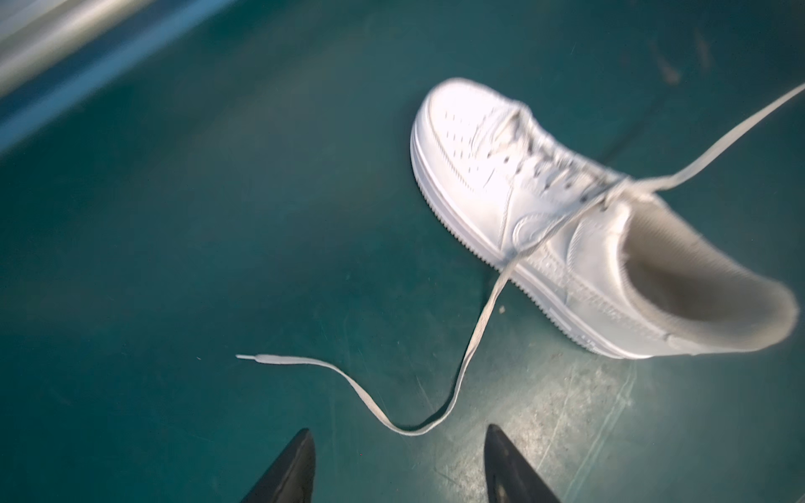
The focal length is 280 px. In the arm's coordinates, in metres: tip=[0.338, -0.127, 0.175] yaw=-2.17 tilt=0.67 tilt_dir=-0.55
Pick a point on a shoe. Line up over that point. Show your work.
Shoe: at (577, 231)
Where the gripper would land: (399, 376)
Error right in the image ≈ 0.120 m
Error up in the image ≈ 0.095 m
Image right, in the arm's axes = (cos(yaw), sin(yaw)) = (cos(-2.17), sin(-2.17)) = (-0.564, -0.826)
Image up, in the arm's axes = (-sin(yaw), cos(yaw)) = (0.826, -0.564)
Move = error right * image right + error up * image up = 0.120 * (-0.564, -0.826) + 0.095 * (0.826, -0.564) = (0.011, -0.153) m
Goal = tip + move = (0.338, -0.127) + (0.011, -0.153) = (0.349, -0.280) m
Length of the move = sqrt(0.011^2 + (-0.153)^2) = 0.153 m
Lined up before moving (within 0.02 m)? 0.153 >= 0.02, so no
